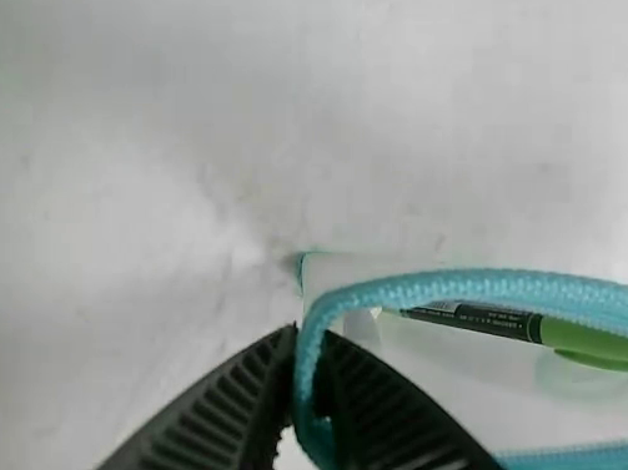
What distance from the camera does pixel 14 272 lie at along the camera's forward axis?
0.282 meters

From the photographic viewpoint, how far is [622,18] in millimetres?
341

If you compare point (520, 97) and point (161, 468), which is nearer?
point (161, 468)

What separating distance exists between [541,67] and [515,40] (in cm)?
2.3

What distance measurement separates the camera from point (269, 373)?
11.6cm

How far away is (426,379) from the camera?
30.7cm

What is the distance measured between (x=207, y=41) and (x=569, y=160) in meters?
0.218

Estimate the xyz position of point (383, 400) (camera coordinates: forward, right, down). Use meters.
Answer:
(0.104, 0.013, 0.031)

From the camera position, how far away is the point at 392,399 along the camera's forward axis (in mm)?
104

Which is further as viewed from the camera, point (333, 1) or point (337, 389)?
point (333, 1)

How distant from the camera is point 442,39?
1.060 feet

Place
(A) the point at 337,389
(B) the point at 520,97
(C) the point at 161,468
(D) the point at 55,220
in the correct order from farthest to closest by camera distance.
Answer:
(B) the point at 520,97 → (D) the point at 55,220 → (A) the point at 337,389 → (C) the point at 161,468

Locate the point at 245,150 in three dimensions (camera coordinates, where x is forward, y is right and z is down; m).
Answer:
(0.302, -0.037, -0.045)

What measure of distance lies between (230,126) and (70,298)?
0.118 metres

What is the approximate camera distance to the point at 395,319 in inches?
12.03

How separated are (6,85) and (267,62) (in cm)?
13.2

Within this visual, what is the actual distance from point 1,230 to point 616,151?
341 millimetres

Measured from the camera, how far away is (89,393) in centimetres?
28.3

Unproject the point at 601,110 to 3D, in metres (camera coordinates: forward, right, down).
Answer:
(0.334, 0.173, -0.075)

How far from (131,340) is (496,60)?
25.5 cm

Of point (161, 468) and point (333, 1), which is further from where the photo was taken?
point (333, 1)

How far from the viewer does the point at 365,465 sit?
0.289 feet

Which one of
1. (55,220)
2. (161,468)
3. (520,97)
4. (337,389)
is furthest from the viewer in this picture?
(520,97)
